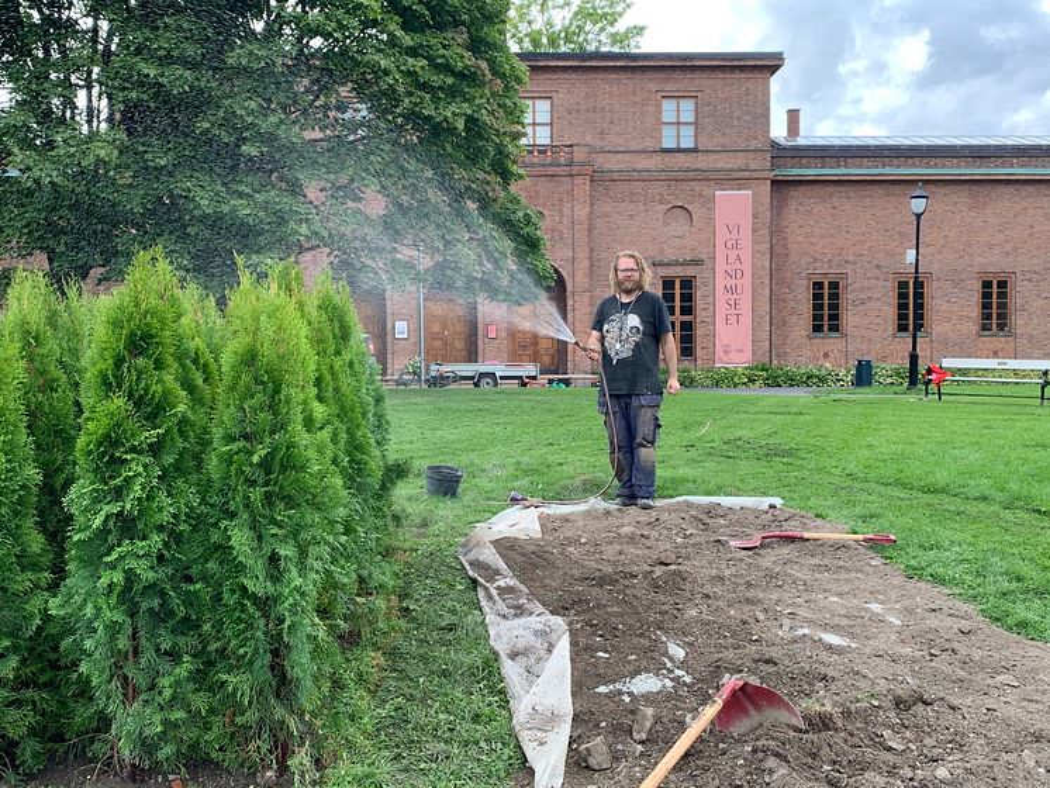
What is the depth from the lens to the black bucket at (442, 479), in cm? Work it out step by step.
Edges: (425, 478), (462, 478)
Real size across the line of sight ≈ 31.6 cm
Size in the image = 462 − 425 = 37 px
Focal length ≈ 820 px
Depth = focal length × real size ÷ size in the image = 820 × 31.6 ÷ 37 = 700.3 cm
